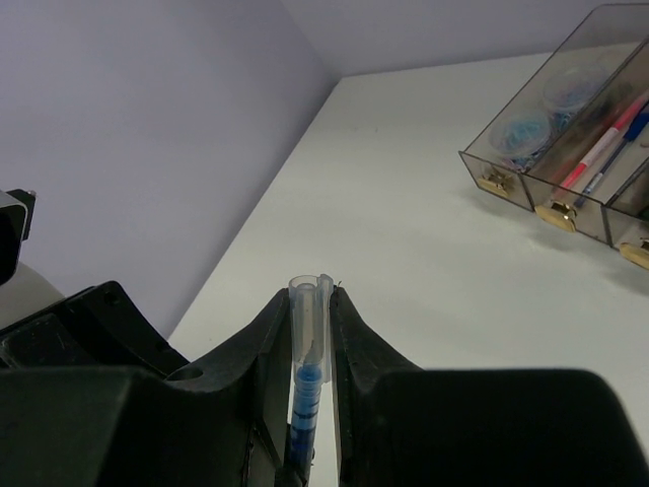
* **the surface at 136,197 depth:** 0.630 metres.
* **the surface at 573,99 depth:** 0.405 metres.
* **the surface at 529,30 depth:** 0.525 metres.
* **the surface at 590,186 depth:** 0.387 metres.
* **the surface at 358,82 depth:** 0.772 metres.
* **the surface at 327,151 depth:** 0.708 metres.
